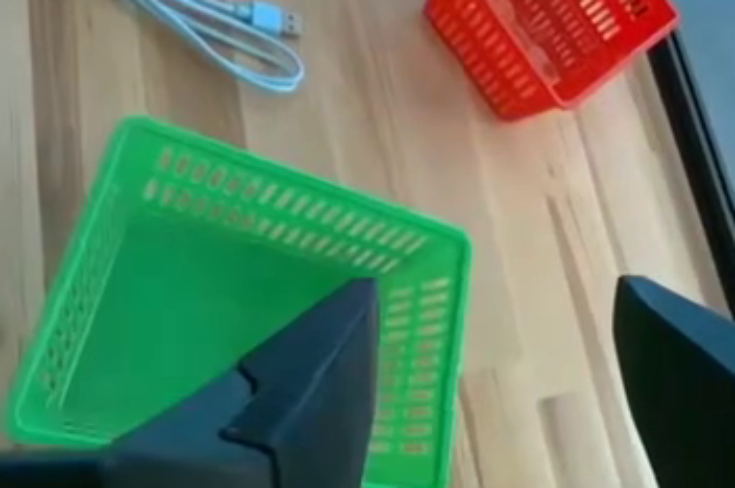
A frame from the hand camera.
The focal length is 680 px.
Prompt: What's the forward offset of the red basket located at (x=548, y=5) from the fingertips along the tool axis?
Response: approximately 15.5 inches

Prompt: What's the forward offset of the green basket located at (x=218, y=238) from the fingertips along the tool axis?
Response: approximately 6.8 inches

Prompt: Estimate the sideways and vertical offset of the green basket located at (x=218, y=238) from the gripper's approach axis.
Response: left 4.3 inches; down 2.7 inches

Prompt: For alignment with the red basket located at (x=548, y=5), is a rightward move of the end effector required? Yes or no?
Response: yes

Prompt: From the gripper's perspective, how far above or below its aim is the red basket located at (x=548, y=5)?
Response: up 0.3 inches

